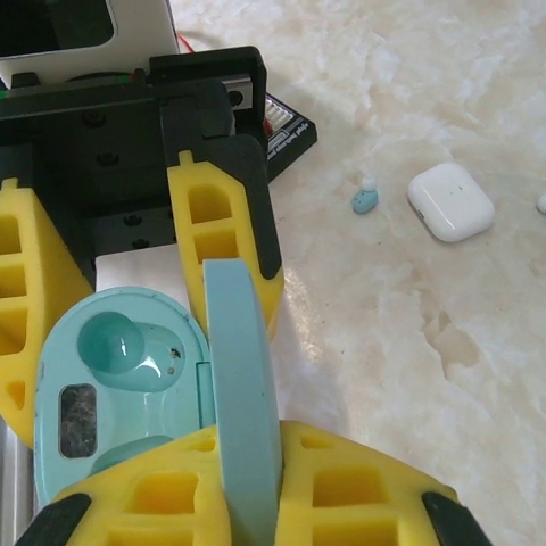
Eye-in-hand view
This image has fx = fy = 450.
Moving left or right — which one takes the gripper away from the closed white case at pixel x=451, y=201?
left
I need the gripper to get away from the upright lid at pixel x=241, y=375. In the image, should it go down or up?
down
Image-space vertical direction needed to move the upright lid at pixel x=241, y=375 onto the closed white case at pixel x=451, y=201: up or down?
up
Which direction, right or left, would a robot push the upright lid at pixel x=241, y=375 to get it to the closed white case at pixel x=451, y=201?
right
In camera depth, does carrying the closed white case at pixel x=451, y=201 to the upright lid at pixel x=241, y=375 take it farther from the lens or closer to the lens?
closer
